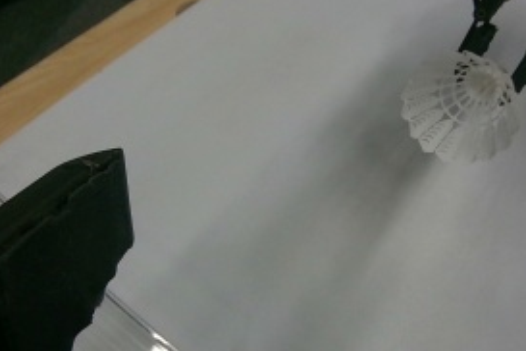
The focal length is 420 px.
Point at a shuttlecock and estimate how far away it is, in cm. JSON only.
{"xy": [465, 110], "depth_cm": 25.8}
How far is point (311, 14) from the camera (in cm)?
47.6
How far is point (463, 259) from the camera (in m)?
0.300
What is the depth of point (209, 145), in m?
0.366
